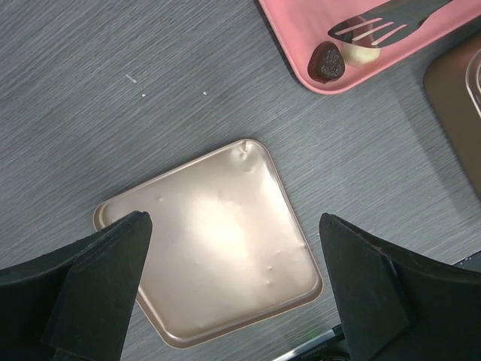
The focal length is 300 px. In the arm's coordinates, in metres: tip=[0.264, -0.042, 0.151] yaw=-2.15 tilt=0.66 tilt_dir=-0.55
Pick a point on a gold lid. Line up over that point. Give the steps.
Gold lid: pixel (218, 241)
Going straight down, the gripper lands at: (239, 170)
Error right in the picture ≈ -0.021 m
Error up in the picture ≈ -0.074 m
Picture right, in the arm's axes = (cos(yaw), sin(yaw)) = (cos(-2.15), sin(-2.15)) = (-0.547, -0.837)
Picture up, in the arm's axes = (-sin(yaw), cos(yaw)) = (0.837, -0.547)
Move = error right * picture right + error up * picture up = -0.021 * (-0.547, -0.837) + (-0.074) * (0.837, -0.547) = (-0.050, 0.058) m
New position = tip + move = (0.264, -0.042) + (-0.050, 0.058) = (0.214, 0.016) m
Length of the move = sqrt((-0.050)^2 + 0.058^2) = 0.077 m
Lined up before moving (within 0.02 m)? 0.077 >= 0.02, so no
